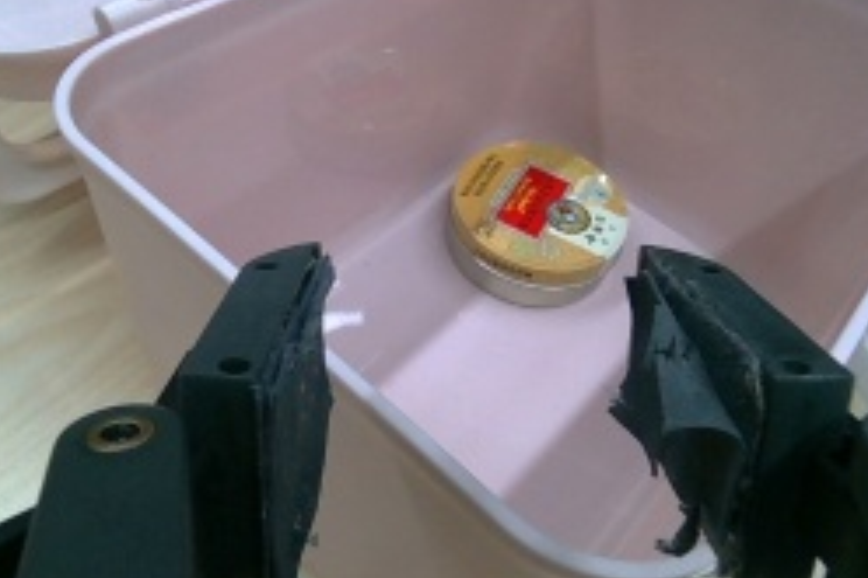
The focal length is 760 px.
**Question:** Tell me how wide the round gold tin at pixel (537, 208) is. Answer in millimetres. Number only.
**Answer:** 68

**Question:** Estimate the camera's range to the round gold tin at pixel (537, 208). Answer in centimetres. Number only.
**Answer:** 29.5

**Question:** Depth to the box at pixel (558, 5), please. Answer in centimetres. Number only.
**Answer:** 29.4

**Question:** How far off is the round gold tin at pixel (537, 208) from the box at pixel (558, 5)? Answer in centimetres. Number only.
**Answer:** 7.9

